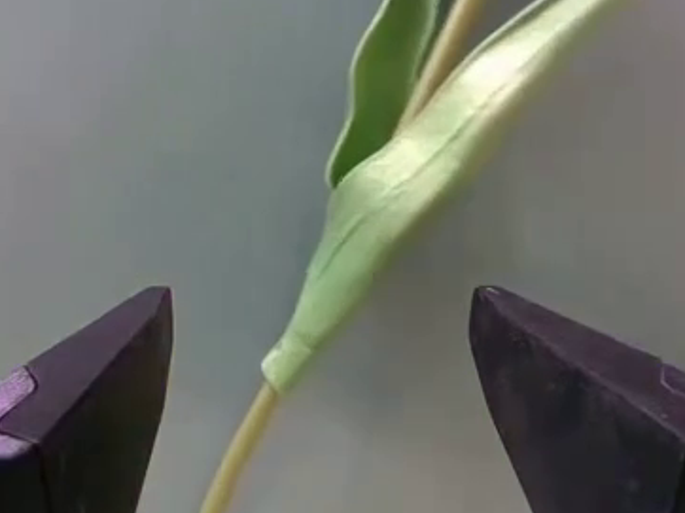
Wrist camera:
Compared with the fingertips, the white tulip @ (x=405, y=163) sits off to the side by 0.4 in to the right.
